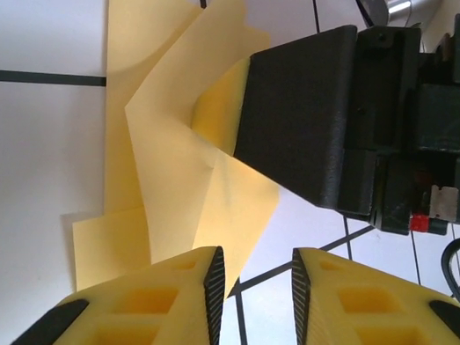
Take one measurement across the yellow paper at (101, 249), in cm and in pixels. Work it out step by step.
Actual span ≈ 2.7 cm
Endpoints: (75, 256), (147, 239)
Apparent span = √((147 − 75)² + (256 − 239)²) = 74 px
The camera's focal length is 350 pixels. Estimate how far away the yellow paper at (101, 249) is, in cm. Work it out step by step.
Depth = focal length × actual span / apparent span = 350 × 2.7 / 74 = 12.8 cm
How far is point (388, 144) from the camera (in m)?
0.10
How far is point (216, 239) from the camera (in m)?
0.17
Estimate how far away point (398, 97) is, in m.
0.10
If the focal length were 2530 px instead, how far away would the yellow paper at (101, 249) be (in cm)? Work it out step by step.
Depth = focal length × actual span / apparent span = 2530 × 2.7 / 74 = 92.3 cm
